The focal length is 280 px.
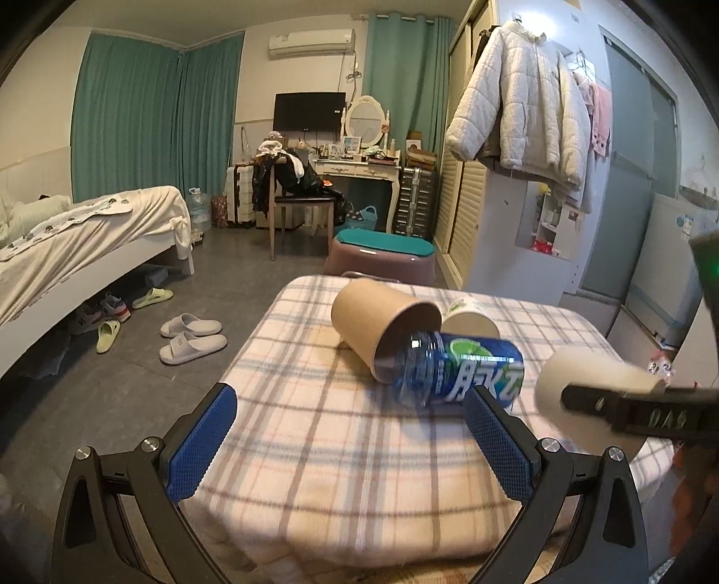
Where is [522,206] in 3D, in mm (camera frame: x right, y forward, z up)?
(808, 1044, 471)

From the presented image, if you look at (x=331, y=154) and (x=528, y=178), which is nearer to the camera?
(x=528, y=178)

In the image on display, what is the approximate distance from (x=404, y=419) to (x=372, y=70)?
2.949 meters

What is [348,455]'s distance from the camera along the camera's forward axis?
0.191m

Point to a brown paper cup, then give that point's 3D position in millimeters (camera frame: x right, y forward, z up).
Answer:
(378,324), at (25, 233, -14)

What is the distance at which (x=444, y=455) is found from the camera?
192 millimetres

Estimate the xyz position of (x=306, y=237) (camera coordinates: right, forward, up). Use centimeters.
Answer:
(-37.9, 240.8, 63.1)

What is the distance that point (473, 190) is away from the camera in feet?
4.512

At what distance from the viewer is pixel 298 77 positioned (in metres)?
2.059

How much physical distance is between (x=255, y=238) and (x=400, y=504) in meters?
2.464

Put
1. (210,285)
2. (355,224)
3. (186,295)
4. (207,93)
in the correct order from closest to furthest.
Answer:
(186,295)
(210,285)
(355,224)
(207,93)

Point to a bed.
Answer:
[81,243]

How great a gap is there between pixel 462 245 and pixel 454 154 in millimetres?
794

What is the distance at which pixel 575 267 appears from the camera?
3.768ft

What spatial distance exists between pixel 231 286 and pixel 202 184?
7.302 feet

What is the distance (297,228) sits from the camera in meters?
2.614

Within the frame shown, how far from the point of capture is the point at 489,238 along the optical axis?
1.151 meters

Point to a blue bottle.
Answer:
(454, 373)

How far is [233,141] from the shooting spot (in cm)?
252.4

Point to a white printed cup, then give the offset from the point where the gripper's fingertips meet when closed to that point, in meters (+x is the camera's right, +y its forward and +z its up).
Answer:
(472,317), offset (0.125, 0.130, 0.025)

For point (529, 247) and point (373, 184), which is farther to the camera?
point (373, 184)
